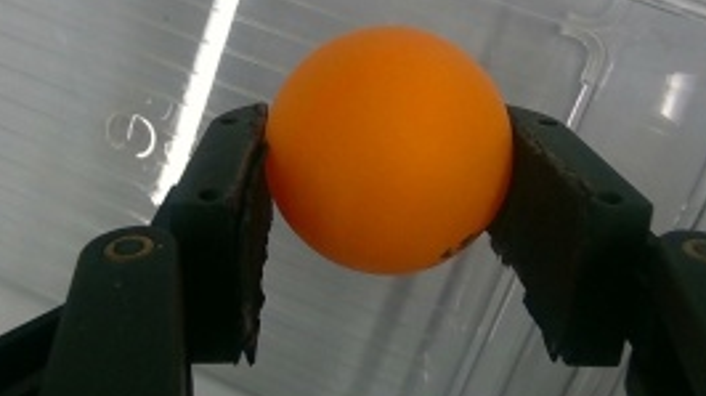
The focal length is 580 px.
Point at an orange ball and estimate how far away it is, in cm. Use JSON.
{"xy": [388, 131], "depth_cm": 7.4}
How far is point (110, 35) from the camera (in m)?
0.190
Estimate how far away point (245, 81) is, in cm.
18.3
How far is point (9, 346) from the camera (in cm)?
6.0
